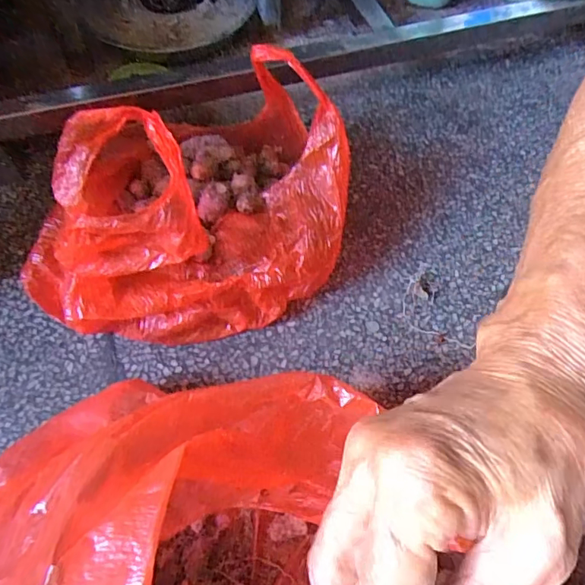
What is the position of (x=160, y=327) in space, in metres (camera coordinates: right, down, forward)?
(-0.101, 0.027, 0.375)

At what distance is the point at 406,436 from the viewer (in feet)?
0.50

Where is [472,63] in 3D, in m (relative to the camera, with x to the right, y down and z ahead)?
(0.212, -0.269, 0.576)

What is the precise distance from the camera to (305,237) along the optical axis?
1.226 ft

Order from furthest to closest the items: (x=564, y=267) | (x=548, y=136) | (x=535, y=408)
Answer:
(x=548, y=136), (x=564, y=267), (x=535, y=408)

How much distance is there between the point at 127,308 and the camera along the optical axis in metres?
0.35

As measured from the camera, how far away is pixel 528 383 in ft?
0.54

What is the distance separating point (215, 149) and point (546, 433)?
13.27 inches

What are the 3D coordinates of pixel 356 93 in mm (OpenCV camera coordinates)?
(71, -222, 546)

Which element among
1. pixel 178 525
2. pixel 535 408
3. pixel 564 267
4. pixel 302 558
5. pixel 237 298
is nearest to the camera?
pixel 535 408

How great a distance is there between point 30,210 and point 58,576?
1.136ft

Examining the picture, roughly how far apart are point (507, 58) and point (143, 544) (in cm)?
63.0

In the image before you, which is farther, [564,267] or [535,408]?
[564,267]

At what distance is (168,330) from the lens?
0.38 m

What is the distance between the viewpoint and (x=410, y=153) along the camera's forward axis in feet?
1.66

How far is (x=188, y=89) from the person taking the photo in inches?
17.84

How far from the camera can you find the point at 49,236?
0.38 m

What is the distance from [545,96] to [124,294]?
0.50m

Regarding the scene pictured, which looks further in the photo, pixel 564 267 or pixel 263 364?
pixel 263 364

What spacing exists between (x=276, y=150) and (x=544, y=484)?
0.38 metres

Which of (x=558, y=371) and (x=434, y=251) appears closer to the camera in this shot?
(x=558, y=371)

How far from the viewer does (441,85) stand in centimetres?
55.8

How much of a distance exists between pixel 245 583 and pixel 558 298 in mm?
253
